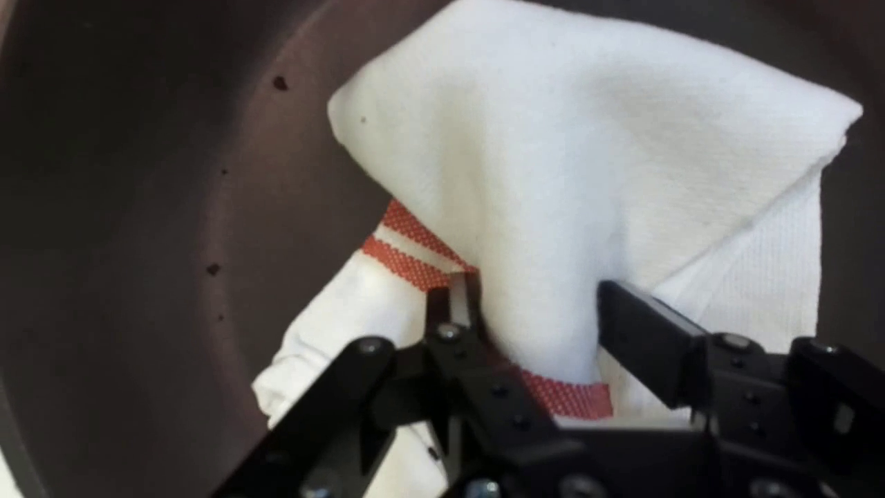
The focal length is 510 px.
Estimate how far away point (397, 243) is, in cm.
16.4
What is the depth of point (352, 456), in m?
0.096
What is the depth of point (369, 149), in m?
0.153
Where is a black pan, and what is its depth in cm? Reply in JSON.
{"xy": [297, 173], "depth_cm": 16.9}
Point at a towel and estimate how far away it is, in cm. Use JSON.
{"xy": [552, 138], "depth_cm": 13.2}
